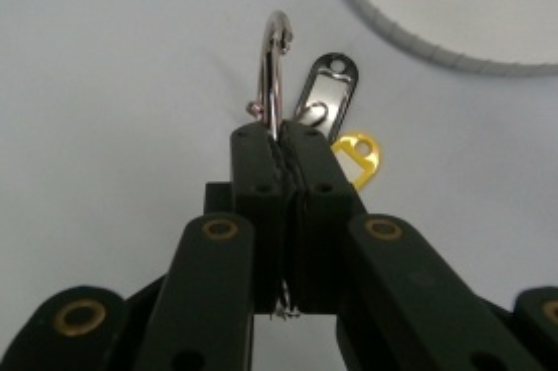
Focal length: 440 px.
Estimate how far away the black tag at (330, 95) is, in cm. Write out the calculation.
Actual size ≈ 2.1 cm
Edges: (305, 86), (349, 102)
Apparent size = √((349 - 305)² + (102 - 86)²) = 47 px
Depth = focal length × actual size / apparent size = 440 × 2.1 / 47 = 19.7 cm
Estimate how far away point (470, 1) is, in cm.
18.4
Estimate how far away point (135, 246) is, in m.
0.21
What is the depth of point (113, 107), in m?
0.23
